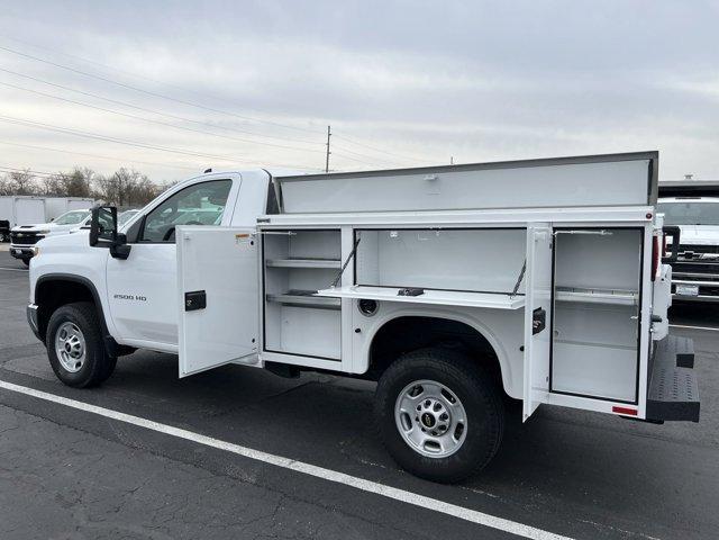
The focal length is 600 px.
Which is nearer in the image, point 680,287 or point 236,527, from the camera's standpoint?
point 236,527

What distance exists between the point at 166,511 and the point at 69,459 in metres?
1.19

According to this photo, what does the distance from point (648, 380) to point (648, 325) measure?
0.49m

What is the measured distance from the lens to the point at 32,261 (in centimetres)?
614

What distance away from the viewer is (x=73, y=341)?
234 inches

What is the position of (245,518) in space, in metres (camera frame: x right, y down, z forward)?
(-0.67, 1.46, 3.55)

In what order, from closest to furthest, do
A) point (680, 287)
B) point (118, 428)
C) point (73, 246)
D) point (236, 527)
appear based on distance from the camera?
point (236, 527) < point (118, 428) < point (73, 246) < point (680, 287)

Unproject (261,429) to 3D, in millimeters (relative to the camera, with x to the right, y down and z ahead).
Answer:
(-817, 1322, 4988)

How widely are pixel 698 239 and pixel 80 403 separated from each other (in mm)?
9312

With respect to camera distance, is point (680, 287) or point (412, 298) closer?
point (412, 298)

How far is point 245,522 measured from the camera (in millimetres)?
3496

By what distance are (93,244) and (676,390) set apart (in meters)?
4.68

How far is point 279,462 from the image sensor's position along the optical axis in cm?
432

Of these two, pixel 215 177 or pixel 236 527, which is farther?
pixel 215 177

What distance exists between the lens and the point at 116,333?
5.60 metres

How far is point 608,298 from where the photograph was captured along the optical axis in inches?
137

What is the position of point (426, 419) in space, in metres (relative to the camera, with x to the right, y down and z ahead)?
(0.44, 0.99, 3.99)

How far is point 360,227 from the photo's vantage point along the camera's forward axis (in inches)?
164

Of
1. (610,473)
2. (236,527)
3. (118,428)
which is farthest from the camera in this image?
(118,428)

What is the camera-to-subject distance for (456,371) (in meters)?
3.82

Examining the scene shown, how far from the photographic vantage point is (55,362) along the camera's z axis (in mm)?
6055

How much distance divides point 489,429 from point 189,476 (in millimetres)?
2046

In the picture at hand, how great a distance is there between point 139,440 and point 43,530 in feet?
4.37
